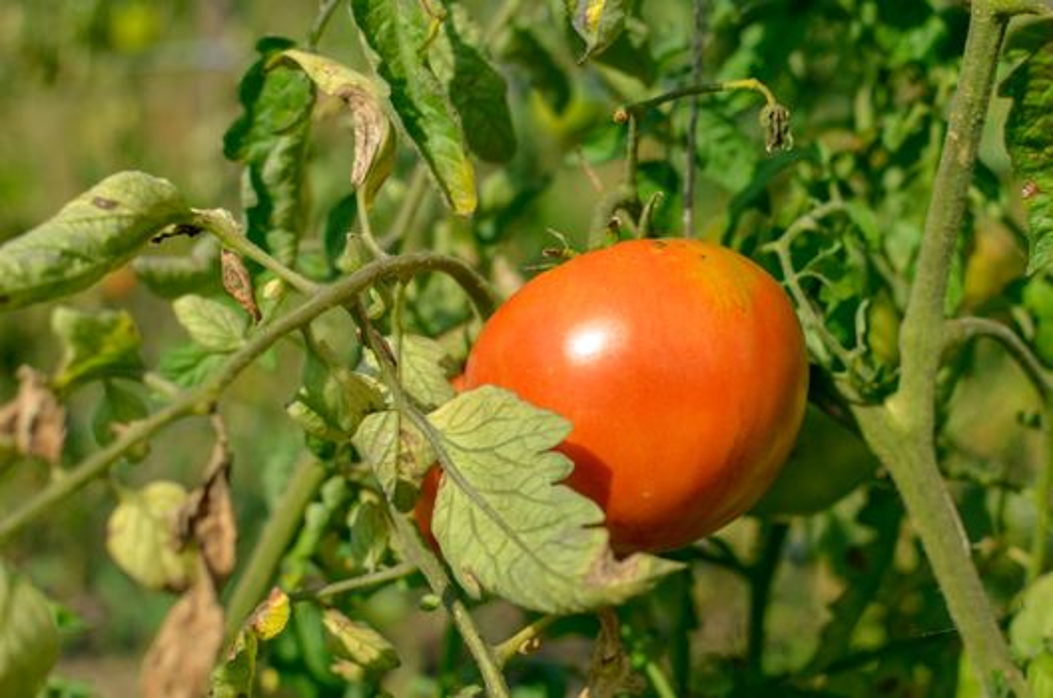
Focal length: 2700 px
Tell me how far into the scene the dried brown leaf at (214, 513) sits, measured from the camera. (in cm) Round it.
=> 66 centimeters.
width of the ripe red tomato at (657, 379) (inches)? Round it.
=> 3 inches.
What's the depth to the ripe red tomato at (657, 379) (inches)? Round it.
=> 24 inches.
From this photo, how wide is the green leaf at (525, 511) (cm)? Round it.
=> 3 centimeters.
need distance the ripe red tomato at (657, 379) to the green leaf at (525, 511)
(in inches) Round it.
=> 2 inches.
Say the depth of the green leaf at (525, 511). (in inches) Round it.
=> 22 inches.
